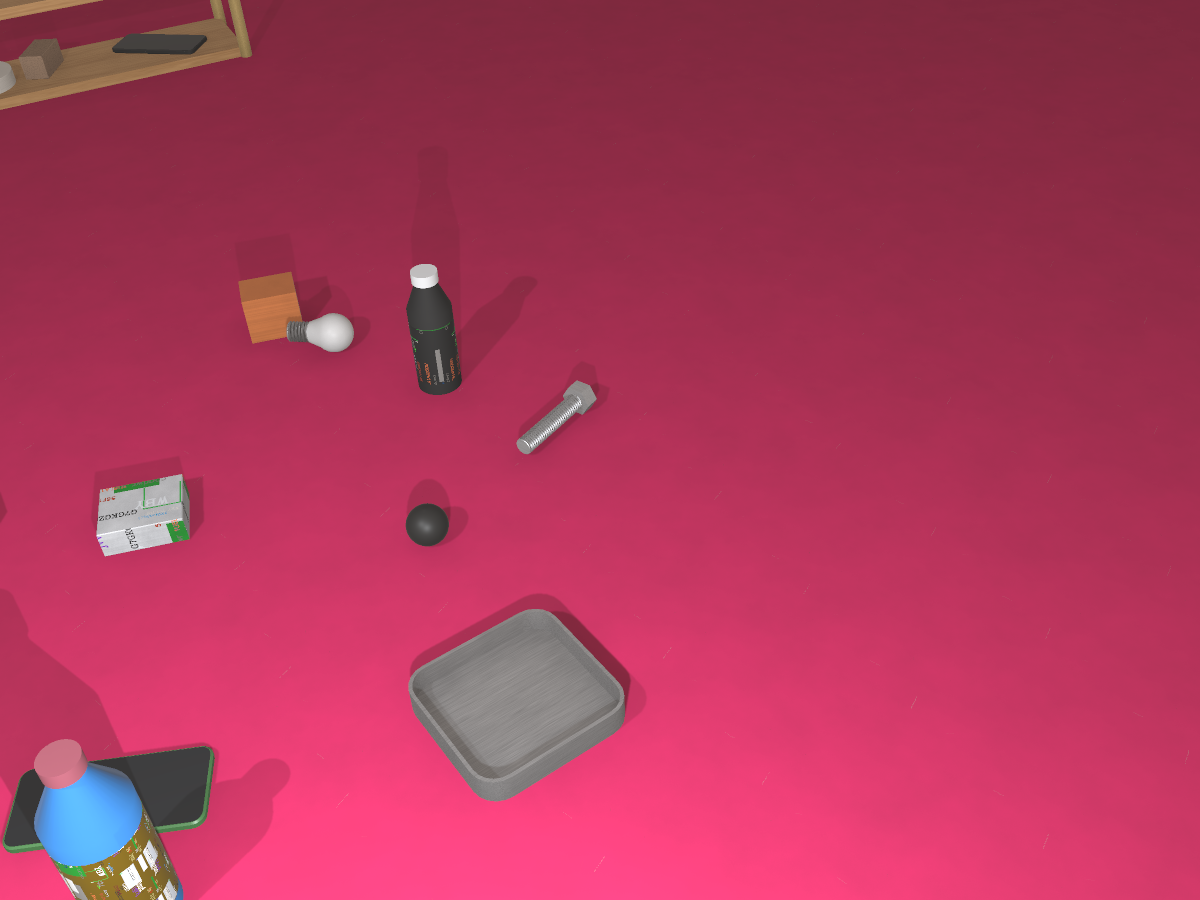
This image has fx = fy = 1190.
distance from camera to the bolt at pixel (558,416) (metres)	1.31
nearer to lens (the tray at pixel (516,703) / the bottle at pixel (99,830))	bottle
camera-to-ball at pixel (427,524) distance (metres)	1.17
